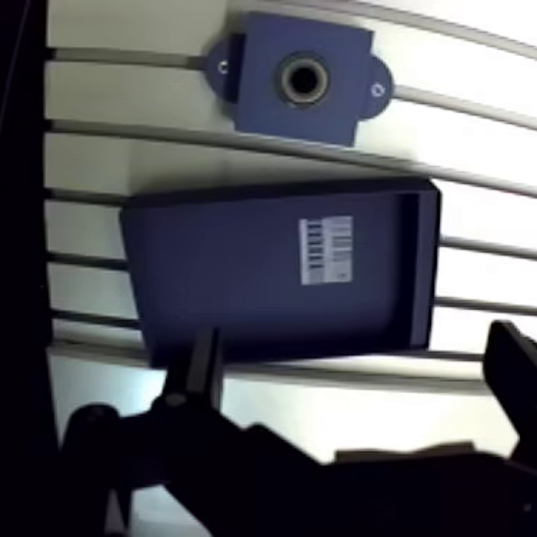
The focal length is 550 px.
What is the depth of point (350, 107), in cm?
31.9
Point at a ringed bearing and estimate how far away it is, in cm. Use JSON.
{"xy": [303, 77], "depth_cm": 31.2}
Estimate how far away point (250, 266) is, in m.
0.389
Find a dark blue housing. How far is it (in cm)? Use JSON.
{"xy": [256, 89], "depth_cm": 31.3}
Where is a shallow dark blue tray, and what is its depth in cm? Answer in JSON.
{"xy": [229, 279], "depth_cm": 39.4}
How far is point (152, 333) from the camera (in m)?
0.395
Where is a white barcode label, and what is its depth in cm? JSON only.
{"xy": [324, 250], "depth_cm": 38.2}
